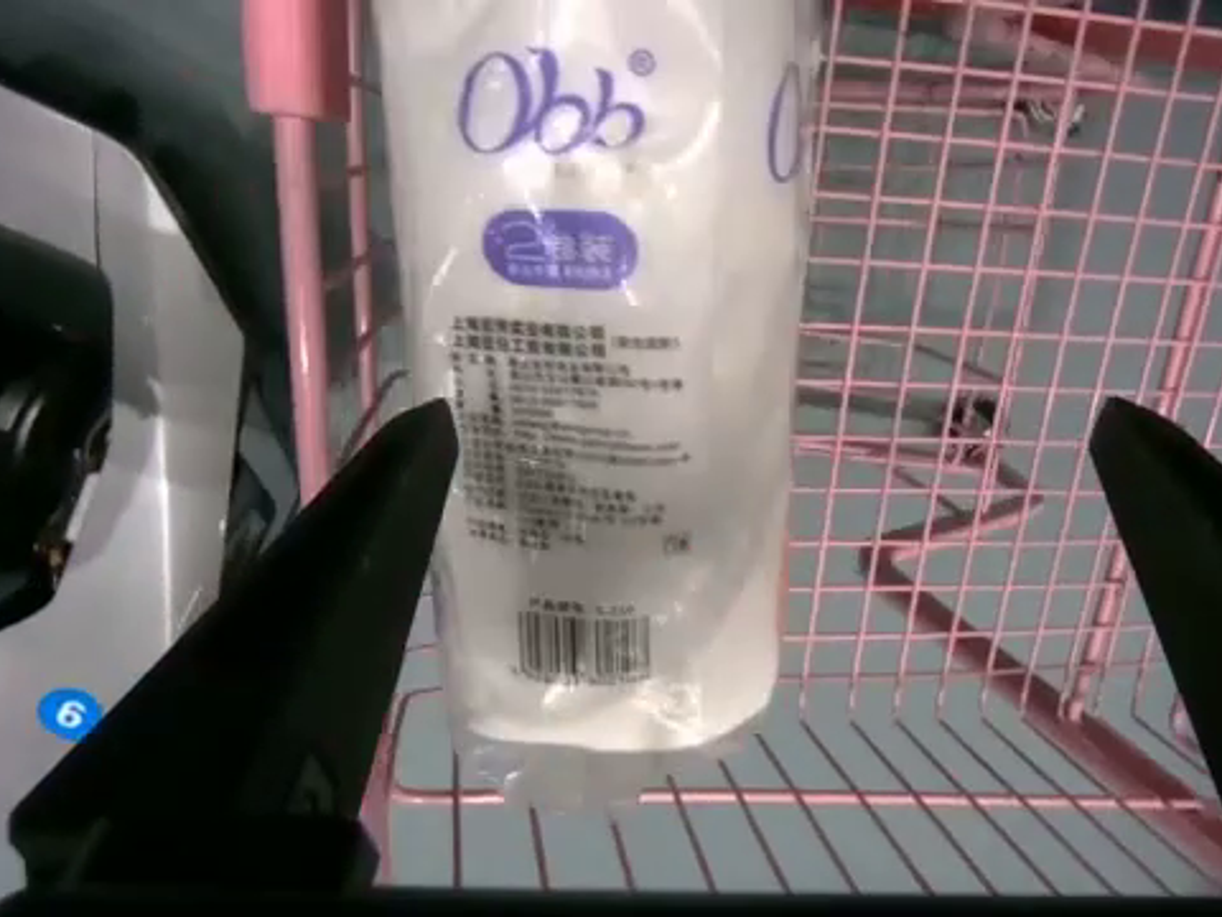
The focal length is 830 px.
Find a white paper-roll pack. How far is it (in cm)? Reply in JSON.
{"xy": [596, 126], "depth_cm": 13.2}
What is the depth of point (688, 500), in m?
0.157
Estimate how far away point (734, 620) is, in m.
0.173
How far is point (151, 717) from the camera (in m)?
0.073
